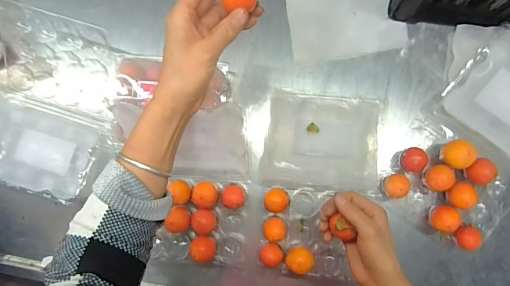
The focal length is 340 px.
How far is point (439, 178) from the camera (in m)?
0.54
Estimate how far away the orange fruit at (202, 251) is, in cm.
58.8
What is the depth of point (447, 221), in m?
0.53
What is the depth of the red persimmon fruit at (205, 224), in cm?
58.6
